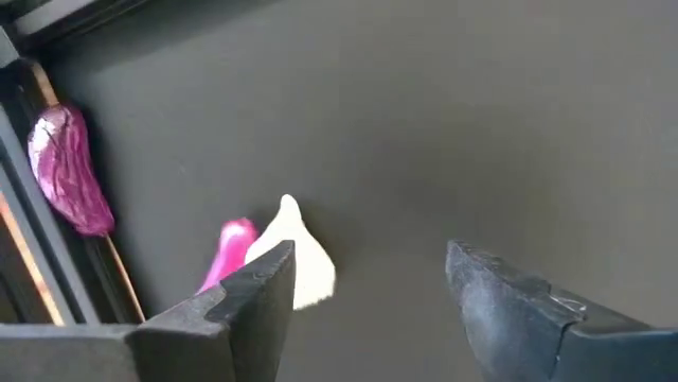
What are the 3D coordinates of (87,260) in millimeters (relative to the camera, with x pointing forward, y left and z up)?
(153, 115, -30)

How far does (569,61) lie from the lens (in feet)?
0.380

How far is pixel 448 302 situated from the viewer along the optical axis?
0.461 feet

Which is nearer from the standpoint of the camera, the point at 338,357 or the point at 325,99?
the point at 325,99

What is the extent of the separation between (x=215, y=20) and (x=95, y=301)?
0.434 ft

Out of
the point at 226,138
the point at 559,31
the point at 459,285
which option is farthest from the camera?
the point at 226,138

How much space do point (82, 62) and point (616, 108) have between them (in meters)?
0.210

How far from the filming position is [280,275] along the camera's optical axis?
0.272 feet

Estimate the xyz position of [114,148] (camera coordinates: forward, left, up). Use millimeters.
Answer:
(152, 102, 21)

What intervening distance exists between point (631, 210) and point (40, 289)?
254 millimetres

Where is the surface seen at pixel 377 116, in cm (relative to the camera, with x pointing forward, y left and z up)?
(13.0, -1.4, 3.0)

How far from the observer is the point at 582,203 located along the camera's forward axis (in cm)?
12.4

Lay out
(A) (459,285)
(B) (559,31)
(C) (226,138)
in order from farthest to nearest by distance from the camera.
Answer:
1. (C) (226,138)
2. (B) (559,31)
3. (A) (459,285)

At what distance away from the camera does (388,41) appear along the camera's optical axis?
12.4cm

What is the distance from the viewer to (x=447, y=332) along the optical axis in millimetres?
143

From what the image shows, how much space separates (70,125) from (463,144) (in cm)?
15.9

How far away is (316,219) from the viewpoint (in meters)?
0.143

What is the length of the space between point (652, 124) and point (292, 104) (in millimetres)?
127

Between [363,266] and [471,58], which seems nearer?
[471,58]

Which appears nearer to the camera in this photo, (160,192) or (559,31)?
(559,31)

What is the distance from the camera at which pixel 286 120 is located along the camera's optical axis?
0.448 ft

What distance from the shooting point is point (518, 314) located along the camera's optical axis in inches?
2.61

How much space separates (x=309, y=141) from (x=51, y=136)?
0.107 metres
